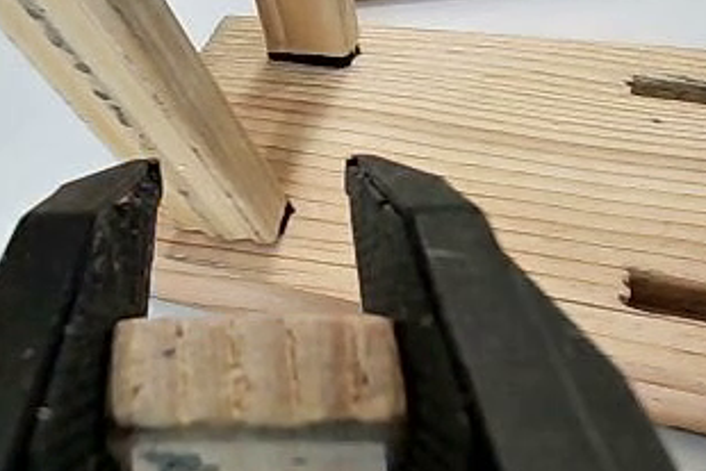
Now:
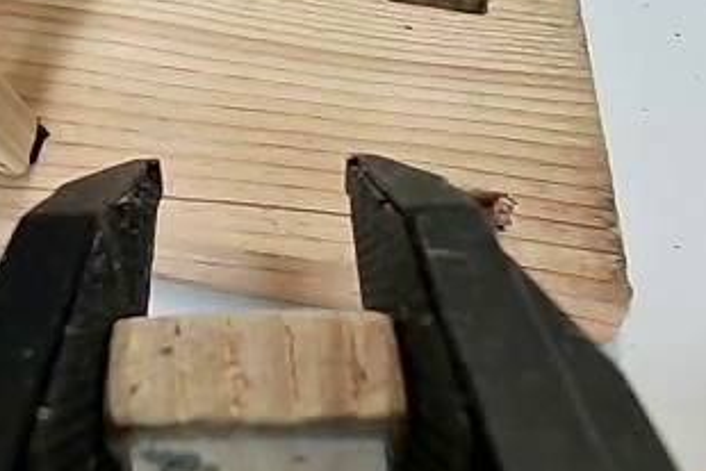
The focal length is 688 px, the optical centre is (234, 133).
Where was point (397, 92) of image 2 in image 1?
[647, 184]
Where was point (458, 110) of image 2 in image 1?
out of view
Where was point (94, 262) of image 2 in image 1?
on the gripper
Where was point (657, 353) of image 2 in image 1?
out of view
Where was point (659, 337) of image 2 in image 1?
out of view
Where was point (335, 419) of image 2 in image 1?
on the gripper
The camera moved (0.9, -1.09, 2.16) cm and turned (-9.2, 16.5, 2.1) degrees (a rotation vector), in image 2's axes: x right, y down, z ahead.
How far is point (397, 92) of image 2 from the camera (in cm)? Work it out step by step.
In image 1: (647, 184)
Lens distortion: small
Corrected for the turn = (647, 184) rotated by (9.2, -16.5, -2.1) degrees = (412, 63)
Disparity in y = 63 − 92 = -29 px
Pixels from centre = 63 − 133 = -70 px
Depth = (focal length × move down − pixels from centre × move ahead) ÷ disparity = (688 × (-1.09) − (-70) × 2.16) ÷ (-29) = (-749.92 − (-151.2)) ÷ (-29) = -598.72 ÷ (-29) = 20.6 cm
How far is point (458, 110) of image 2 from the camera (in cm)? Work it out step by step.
In image 1: out of view, so can't triangulate
Depth by eye ≈ 20.4 cm
